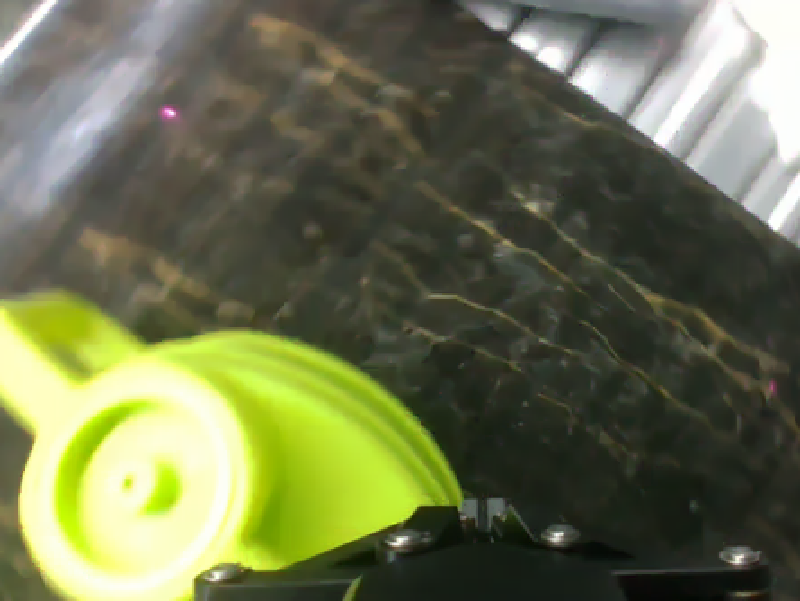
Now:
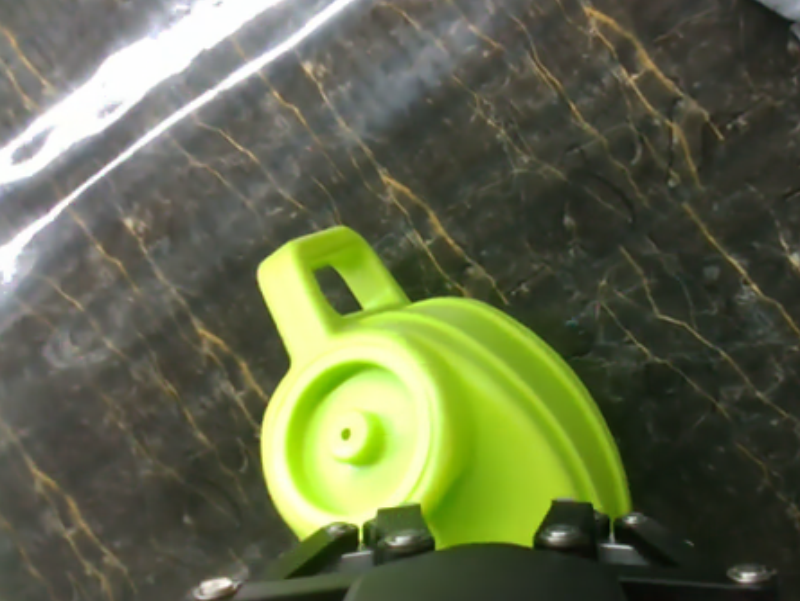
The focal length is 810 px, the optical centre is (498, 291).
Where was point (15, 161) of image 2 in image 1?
out of view
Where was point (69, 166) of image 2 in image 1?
out of view
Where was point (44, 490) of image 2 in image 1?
out of view
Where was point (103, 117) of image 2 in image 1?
out of view
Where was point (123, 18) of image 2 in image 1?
out of view
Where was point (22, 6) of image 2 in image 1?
out of view
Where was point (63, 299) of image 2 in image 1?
out of view
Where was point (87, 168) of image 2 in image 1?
out of view
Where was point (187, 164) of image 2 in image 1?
out of view
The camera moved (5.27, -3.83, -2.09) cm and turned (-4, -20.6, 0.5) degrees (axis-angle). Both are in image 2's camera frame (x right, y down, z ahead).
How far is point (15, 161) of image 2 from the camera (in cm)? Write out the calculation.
Same point in image 1: out of view, so can't triangulate
Depth ≈ 52.1 cm
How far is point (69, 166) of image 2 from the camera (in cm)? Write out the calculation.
Same point in image 1: out of view, so can't triangulate
Depth ≈ 51.4 cm
